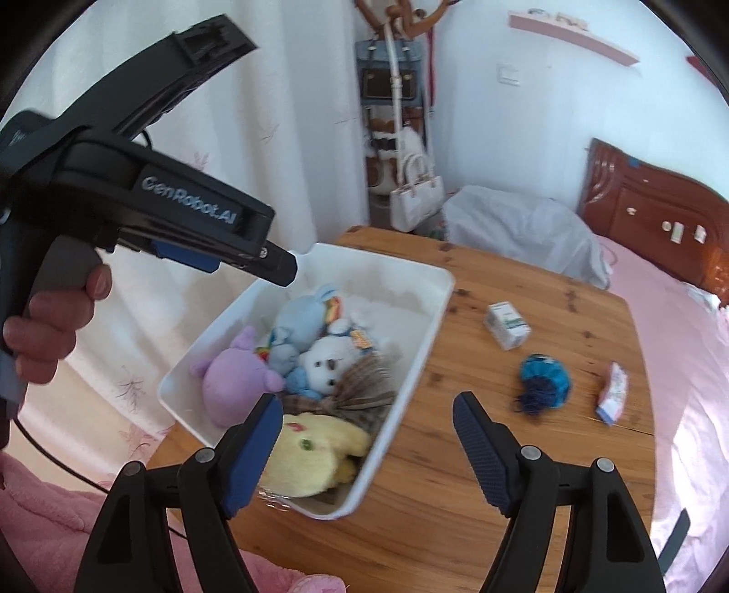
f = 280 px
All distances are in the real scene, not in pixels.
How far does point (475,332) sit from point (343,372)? 20.6 cm
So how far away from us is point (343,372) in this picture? 28.0 cm
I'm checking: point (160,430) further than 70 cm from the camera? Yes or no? no
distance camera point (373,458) 19.4 cm
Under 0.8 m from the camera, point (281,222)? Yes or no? yes
